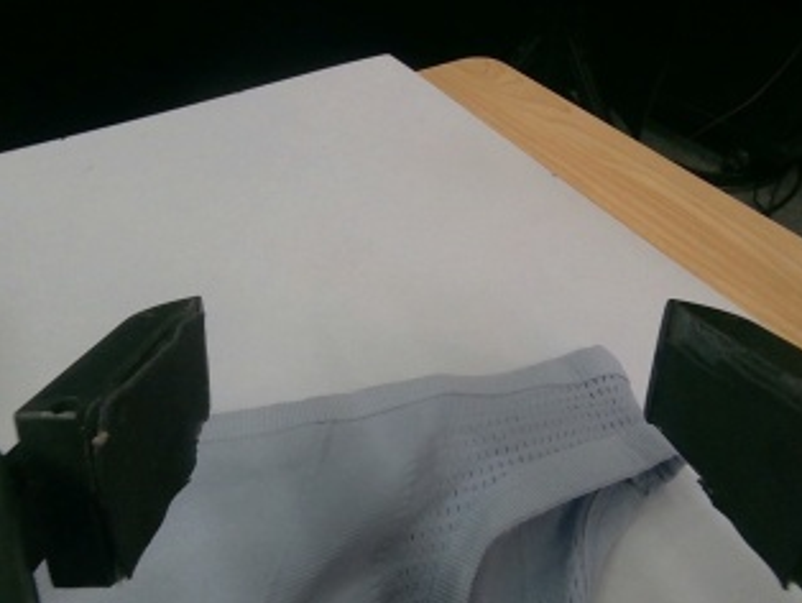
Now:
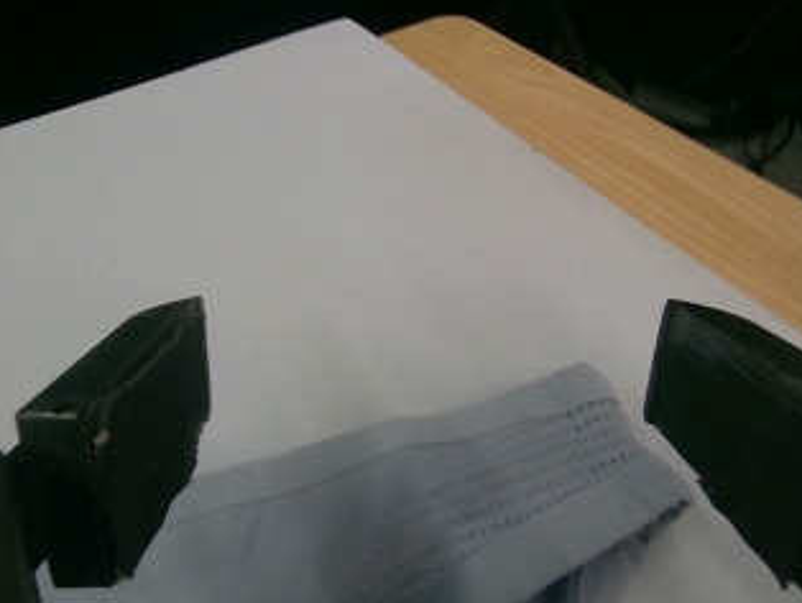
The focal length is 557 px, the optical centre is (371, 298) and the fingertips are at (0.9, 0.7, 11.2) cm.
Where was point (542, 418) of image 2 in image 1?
[563, 385]
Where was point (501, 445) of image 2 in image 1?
[527, 402]
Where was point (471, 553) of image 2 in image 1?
[500, 476]
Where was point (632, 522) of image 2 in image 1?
[633, 467]
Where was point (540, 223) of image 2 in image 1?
[556, 236]
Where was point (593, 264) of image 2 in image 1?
[604, 272]
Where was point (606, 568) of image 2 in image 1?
[611, 510]
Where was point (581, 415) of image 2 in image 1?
[595, 385]
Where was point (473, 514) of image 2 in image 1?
[502, 449]
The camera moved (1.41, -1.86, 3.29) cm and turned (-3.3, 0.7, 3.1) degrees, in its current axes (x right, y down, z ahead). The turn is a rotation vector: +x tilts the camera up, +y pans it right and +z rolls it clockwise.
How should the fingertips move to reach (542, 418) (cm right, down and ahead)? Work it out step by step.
In image 1: (563, 385)
Lens distortion: small
With the camera's turn undone = (563, 385) rotated by (3.3, -0.7, -3.1) degrees = (558, 342)
Parallax in y = 342 − 418 = -76 px
Pixels from centre = 342 − 298 = 44 px
Depth = (focal length × move down − pixels from centre × move ahead) ÷ parallax = (557 × (-1.86) − 44 × 3.29) ÷ (-76) = (-1036.02 − 144.76) ÷ (-76) = -1180.78 ÷ (-76) = 15.5 cm
Right of the camera = (x − centre x) × depth ÷ focal length = (542 − 371) × 15.5 ÷ 557 = 4.8 cm
Down from the camera = (y − centre y) × depth ÷ focal length = (418 − 298) × 15.5 ÷ 557 = 3.3 cm
Offset = (right, down, depth) − fingertips = (4.8, 3.3, 15.5) − (0.9, 0.7, 11.2) = (3.9, 2.6, 4.3) cm
Is that point where the fingertips would close? no
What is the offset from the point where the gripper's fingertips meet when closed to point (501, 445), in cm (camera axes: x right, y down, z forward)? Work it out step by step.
In image 1: (527, 402)
Lens distortion: small
With the camera's turn undone = (527, 402) rotated by (3.3, -0.7, -3.1) degrees = (523, 361)
Parallax in y = 361 − 445 = -84 px
Pixels from centre = 361 − 298 = 63 px
Depth = (focal length × move down − pixels from centre × move ahead) ÷ parallax = (557 × (-1.86) − 63 × 3.29) ÷ (-84) = (-1036.02 − 207.27) ÷ (-84) = -1243.29 ÷ (-84) = 14.8 cm
Right of the camera = (x − centre x) × depth ÷ focal length = (501 − 371) × 14.8 ÷ 557 = 3.5 cm
Down from the camera = (y − centre y) × depth ÷ focal length = (445 − 298) × 14.8 ÷ 557 = 3.9 cm
Offset = (right, down, depth) − fingertips = (3.5, 3.9, 14.8) − (0.9, 0.7, 11.2) = (2.6, 3.2, 3.6) cm
Is that point where the fingertips would close? no
